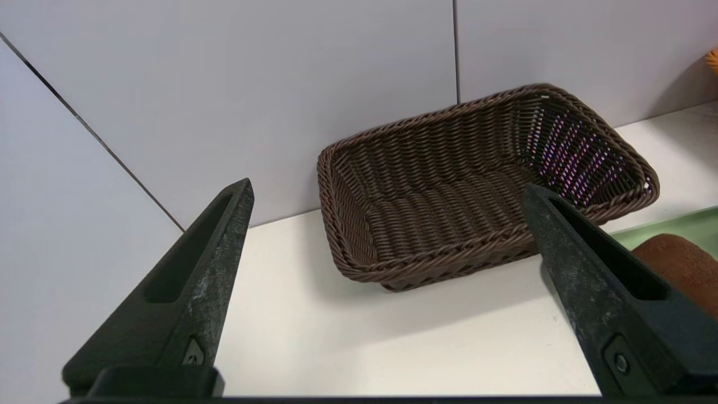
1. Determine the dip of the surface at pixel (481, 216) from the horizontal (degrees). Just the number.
0
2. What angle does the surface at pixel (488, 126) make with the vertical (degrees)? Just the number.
7
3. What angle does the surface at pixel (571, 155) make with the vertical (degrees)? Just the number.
14
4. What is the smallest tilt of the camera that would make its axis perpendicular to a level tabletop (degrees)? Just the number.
45
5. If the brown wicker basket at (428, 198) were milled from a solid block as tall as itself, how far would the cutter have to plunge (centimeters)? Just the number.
9.3
